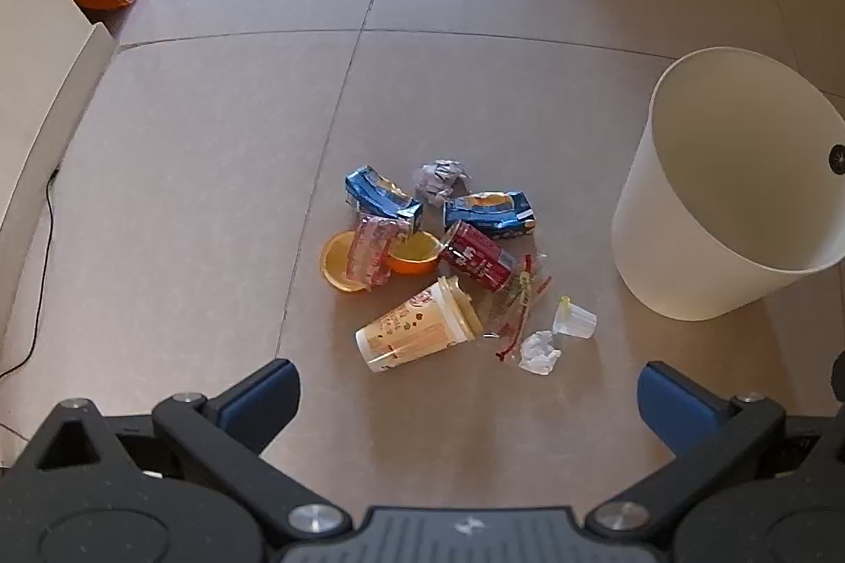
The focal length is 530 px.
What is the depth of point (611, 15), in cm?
82.9
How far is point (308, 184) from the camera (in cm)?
70.6
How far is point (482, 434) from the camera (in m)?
0.572
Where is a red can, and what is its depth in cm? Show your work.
Position in the image: (469, 249)
Edge pixels: (446, 234), (509, 278)
Apparent size = sqrt((509 - 446)^2 + (278 - 234)^2) = 77 px
Actual size ≈ 8.7 cm
Distance = focal length * actual size / apparent size = 530 * 8.7 / 77 = 59.9 cm
